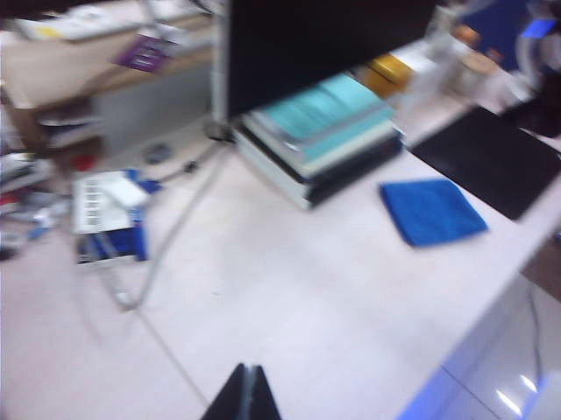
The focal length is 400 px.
Input: I need the width of the blue rag.
Output: 0.165 meters
Input: Range to the monitor seen at 281,45?
Output: 0.557 meters
Input: What distance is the blue rag from the camera at?
Output: 0.756 meters
